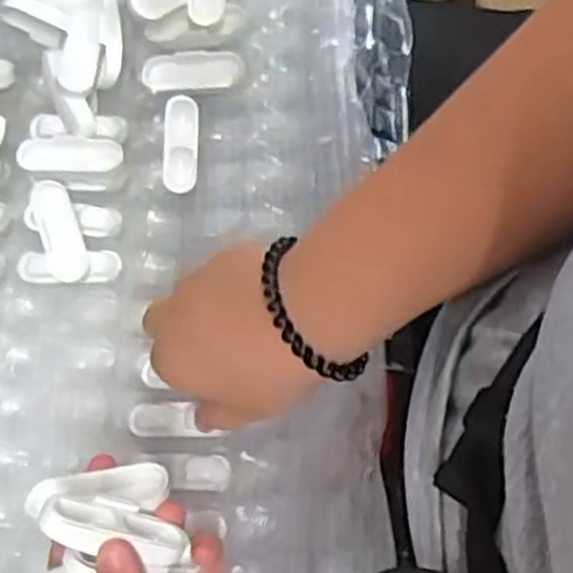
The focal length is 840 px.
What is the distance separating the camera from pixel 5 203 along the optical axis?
0.536 meters

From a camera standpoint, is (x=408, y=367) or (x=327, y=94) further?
(x=327, y=94)

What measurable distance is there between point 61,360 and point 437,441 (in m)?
0.254

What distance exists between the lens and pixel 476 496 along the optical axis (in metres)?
0.346

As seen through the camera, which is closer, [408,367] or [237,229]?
[408,367]

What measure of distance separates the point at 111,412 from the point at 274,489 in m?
0.115

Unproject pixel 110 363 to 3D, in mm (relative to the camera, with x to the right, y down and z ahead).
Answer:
(-109, 48, 519)

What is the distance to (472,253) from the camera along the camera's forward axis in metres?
0.373

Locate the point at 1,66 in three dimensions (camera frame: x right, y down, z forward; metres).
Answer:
(-0.185, -0.142, 0.547)

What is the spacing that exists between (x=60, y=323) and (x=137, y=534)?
20.1 cm

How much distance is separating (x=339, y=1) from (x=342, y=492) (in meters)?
0.300

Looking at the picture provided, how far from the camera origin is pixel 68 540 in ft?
1.124

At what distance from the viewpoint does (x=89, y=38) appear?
20.95 inches

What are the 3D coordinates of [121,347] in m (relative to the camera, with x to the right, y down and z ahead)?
(-0.102, 0.038, 0.520)

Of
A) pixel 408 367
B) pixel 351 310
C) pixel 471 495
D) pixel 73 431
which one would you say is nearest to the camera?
pixel 471 495

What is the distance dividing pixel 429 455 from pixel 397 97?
0.220 m

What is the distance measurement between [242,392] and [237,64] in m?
0.228

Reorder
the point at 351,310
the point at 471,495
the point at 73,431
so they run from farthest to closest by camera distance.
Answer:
1. the point at 73,431
2. the point at 351,310
3. the point at 471,495

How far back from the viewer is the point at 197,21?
1.750 ft

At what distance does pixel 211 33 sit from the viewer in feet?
1.764

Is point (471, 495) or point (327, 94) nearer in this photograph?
point (471, 495)

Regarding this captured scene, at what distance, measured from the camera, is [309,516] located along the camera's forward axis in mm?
454

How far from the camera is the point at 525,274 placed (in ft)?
1.245
